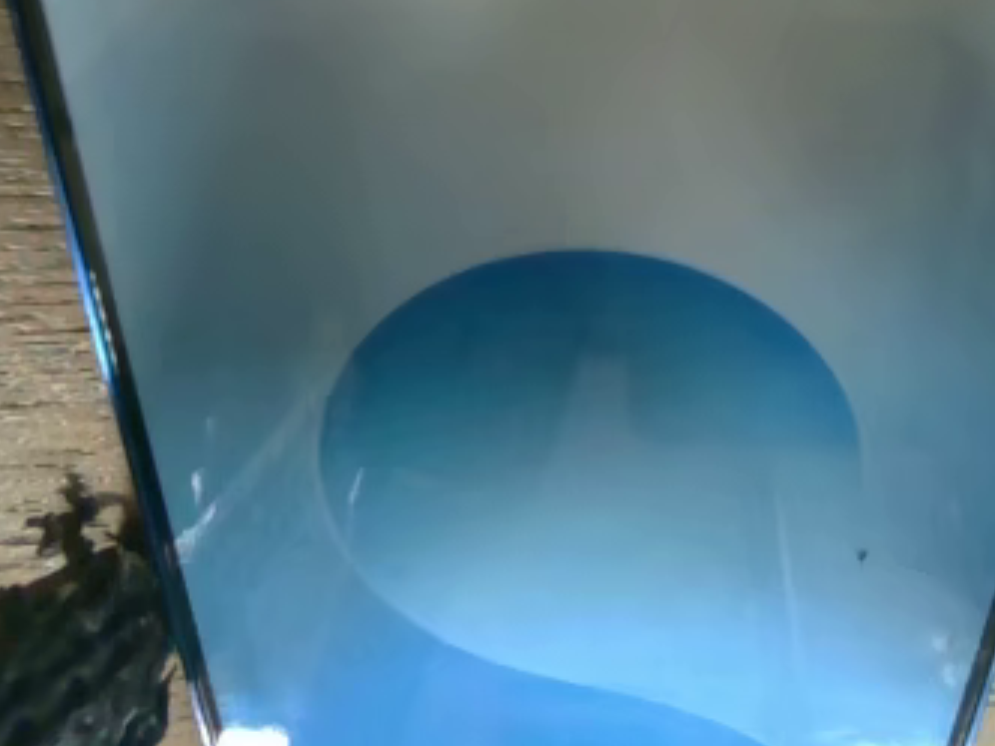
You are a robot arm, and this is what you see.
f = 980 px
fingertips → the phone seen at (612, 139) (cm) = 5
